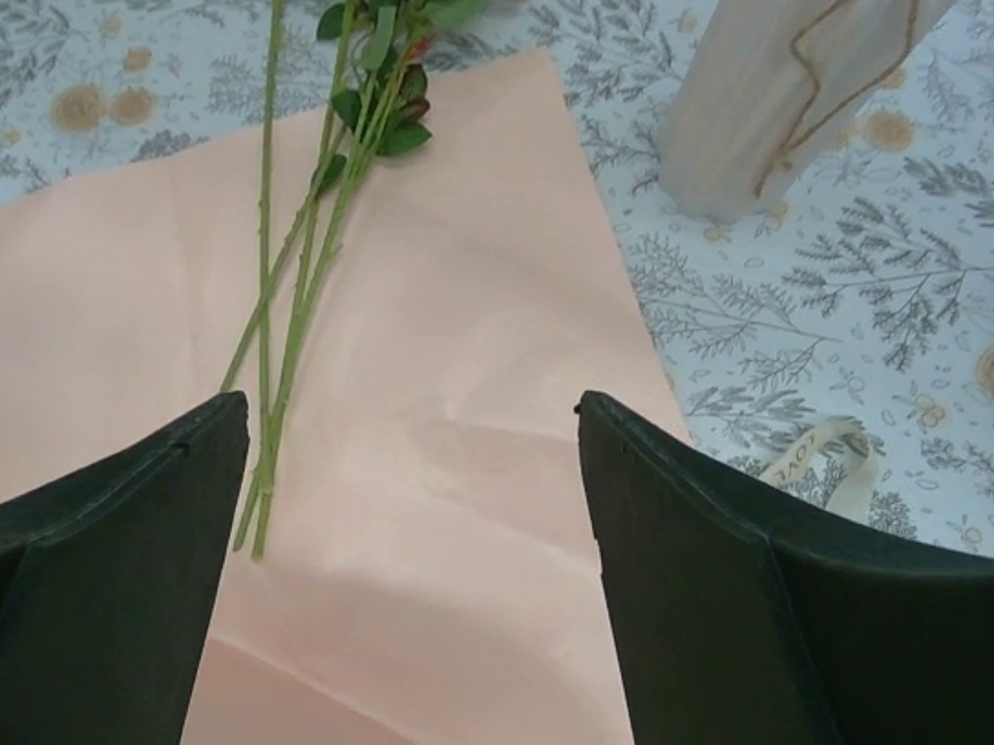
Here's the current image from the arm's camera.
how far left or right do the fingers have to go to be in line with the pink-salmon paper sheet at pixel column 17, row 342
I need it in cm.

25.7 centimeters left

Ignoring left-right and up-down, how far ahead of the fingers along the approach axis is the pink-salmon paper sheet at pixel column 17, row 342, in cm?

19.9 centimeters

